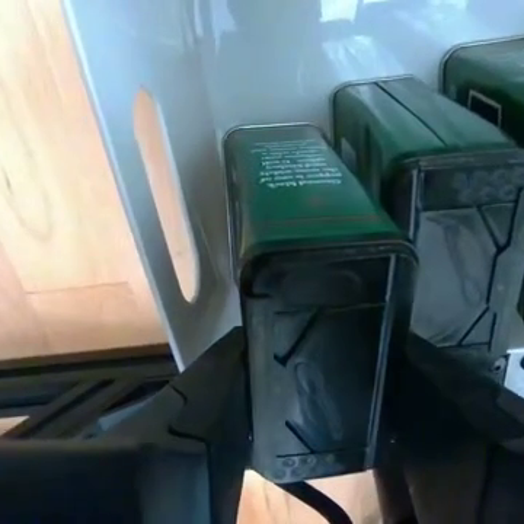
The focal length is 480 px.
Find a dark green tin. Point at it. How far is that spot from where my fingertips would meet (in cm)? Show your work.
Where the fingertips would meet: pixel (322, 342), depth ≈ 10.9 cm
Dark green tin: pixel (309, 277), depth ≈ 7.8 cm
Ahead = object depth - fingertip depth = 7.8 - 10.9 = -3.1 cm
Right of the fingertips ≈ -0.5 cm
Down from the fingertips ≈ -1.6 cm
Total distance = √(ahead² + right² + down²) = √((-3.1)² + (-0.5)² + (-1.6)²) = 3.5 cm
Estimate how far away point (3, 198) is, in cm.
18.5
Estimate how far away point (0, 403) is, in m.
0.22
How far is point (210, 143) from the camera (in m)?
0.16
